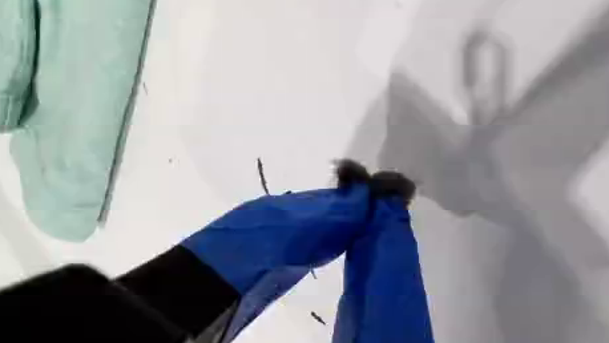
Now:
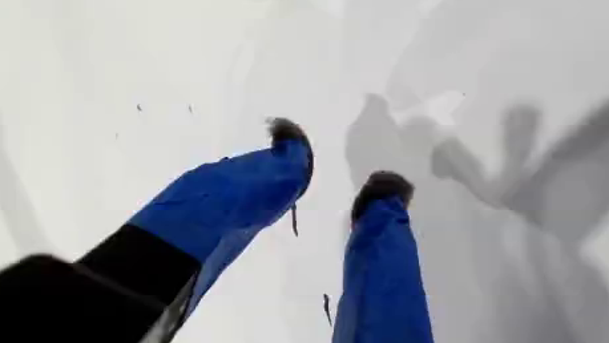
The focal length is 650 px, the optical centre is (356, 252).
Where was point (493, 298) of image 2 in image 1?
[457, 223]
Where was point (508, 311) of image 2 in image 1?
[473, 233]
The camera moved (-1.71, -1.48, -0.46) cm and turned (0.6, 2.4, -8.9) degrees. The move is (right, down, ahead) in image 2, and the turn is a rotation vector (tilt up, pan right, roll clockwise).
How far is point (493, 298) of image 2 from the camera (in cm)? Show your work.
Same point in image 1: (457, 223)
Lens distortion: small
With the camera's turn undone = (457, 223) rotated by (-0.6, -2.4, 8.9) degrees = (432, 244)
Parallax in x = 432 - 493 = -61 px
Pixels from centre = 432 - 356 = 76 px
Depth = (focal length * move right - pixels from centre * move ahead) / parallax = (650 * (-1.71) - 76 * (-0.46)) / (-61) = (-1111.5 - (-34.96)) / (-61) = -1076.54 / (-61) = 17.6 cm
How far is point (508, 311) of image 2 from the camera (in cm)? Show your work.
Same point in image 1: (473, 233)
Lens distortion: small
With the camera's turn undone = (473, 233) rotated by (-0.6, -2.4, 8.9) degrees = (446, 256)
Parallax in x = 446 - 508 = -62 px
Pixels from centre = 446 - 356 = 90 px
Depth = (focal length * move right - pixels from centre * move ahead) / parallax = (650 * (-1.71) - 90 * (-0.46)) / (-62) = (-1111.5 - (-41.4)) / (-62) = -1070.1 / (-62) = 17.3 cm
